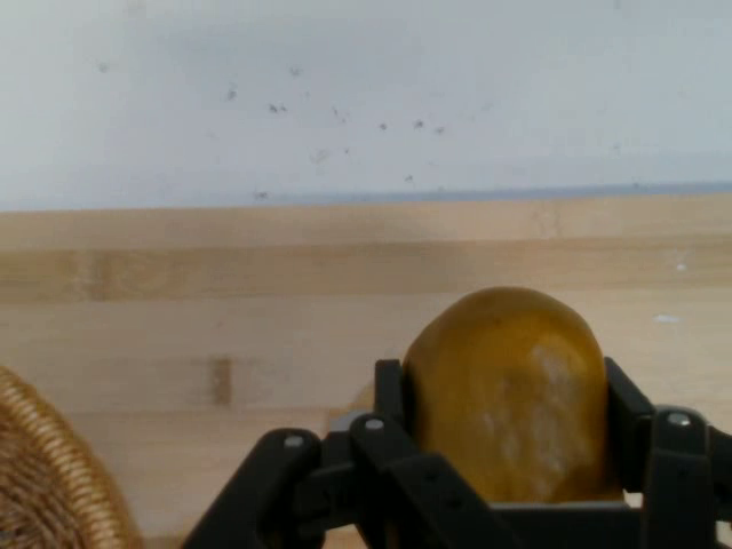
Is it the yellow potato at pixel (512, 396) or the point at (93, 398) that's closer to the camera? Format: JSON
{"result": "yellow potato at pixel (512, 396)"}
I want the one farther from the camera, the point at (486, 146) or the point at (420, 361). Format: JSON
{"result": "point at (486, 146)"}
